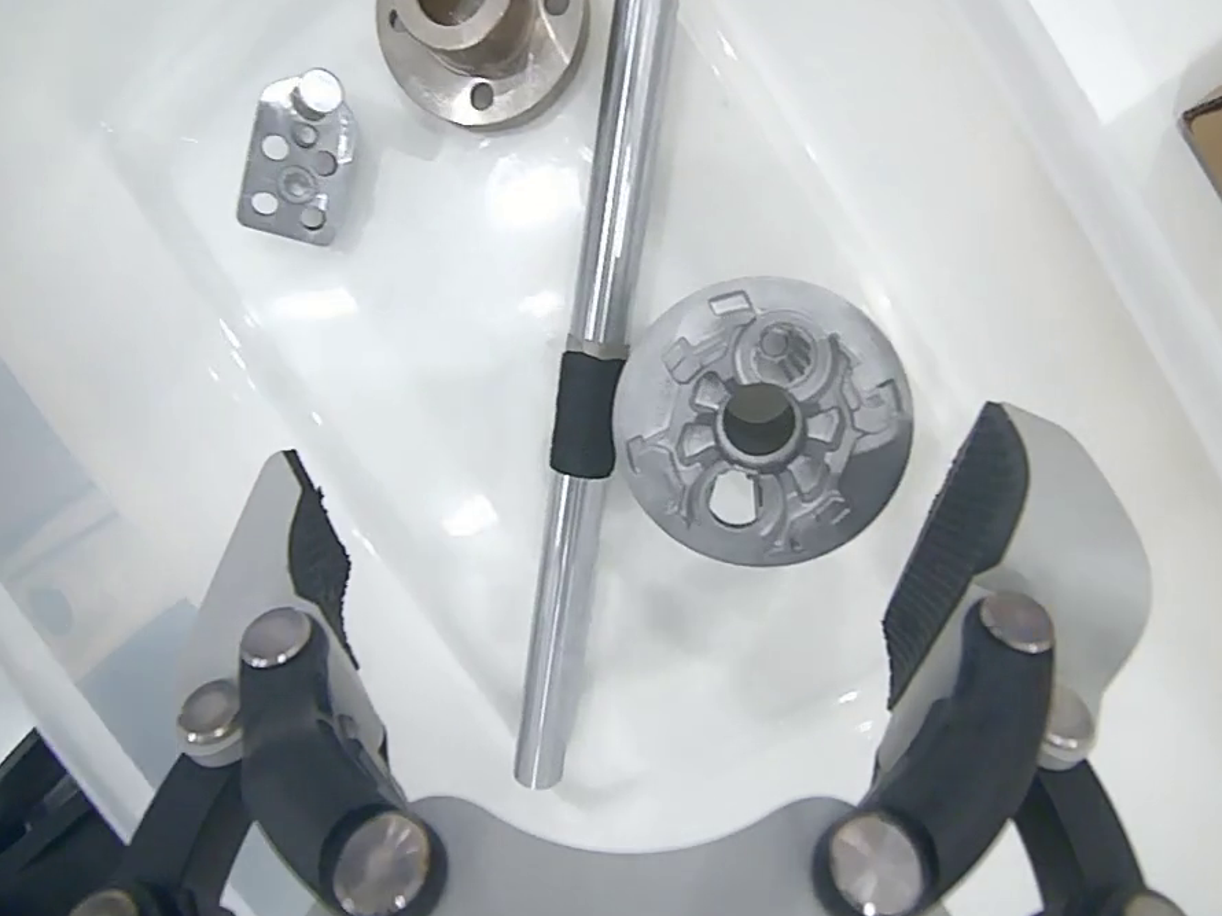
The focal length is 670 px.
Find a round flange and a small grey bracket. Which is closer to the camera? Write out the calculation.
Round flange: pixel (482, 4), depth ≈ 15.4 cm
Small grey bracket: pixel (305, 129), depth ≈ 18.5 cm
Compare the depths: 15.4 < 18.5
Answer: round flange
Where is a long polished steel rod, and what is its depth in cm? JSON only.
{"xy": [641, 39], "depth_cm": 16.2}
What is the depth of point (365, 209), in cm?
19.1
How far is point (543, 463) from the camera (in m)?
0.198
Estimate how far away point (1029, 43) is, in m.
0.161
